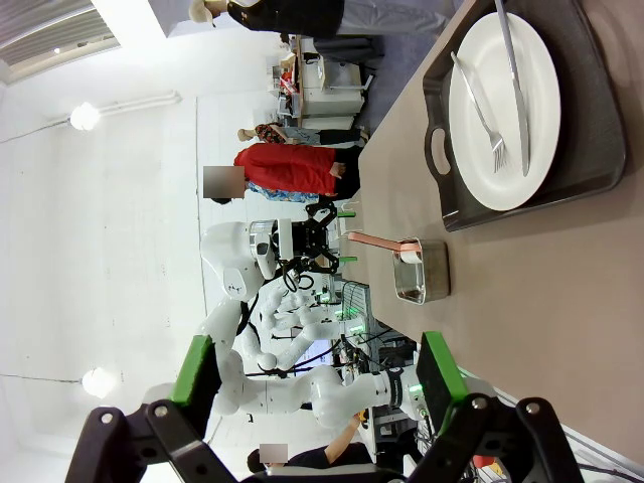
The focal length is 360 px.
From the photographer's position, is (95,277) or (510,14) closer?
(510,14)

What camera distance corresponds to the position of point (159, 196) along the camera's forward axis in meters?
5.010

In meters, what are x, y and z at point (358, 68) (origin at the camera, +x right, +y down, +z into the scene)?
(0.462, -2.404, 4.505)

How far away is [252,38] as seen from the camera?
4267 mm

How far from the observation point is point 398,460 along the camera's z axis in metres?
1.983

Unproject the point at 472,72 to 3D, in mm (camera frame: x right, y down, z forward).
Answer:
(213, -251, 454)

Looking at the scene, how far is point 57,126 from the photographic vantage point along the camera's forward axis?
15.391ft

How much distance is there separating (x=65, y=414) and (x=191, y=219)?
144.58 inches

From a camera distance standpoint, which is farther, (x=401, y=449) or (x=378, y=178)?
(x=401, y=449)

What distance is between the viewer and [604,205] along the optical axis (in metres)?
0.276

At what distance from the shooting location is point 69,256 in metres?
4.566

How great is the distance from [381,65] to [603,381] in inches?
175.29

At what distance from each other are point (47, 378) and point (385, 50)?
6.544 m

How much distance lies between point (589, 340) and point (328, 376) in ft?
2.848

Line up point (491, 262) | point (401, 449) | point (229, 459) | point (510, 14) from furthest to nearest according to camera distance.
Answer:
1. point (229, 459)
2. point (401, 449)
3. point (491, 262)
4. point (510, 14)

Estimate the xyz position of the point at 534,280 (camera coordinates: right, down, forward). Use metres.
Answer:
(0.261, 0.041, 0.400)

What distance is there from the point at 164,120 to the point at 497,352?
19.123ft

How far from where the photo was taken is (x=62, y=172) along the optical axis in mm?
4657

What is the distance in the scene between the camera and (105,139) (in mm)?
4879

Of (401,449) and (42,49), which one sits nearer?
(401,449)

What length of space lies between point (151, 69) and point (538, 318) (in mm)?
5499

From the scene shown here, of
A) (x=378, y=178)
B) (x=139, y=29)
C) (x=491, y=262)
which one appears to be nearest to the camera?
(x=491, y=262)

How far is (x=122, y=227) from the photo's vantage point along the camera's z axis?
15.846ft
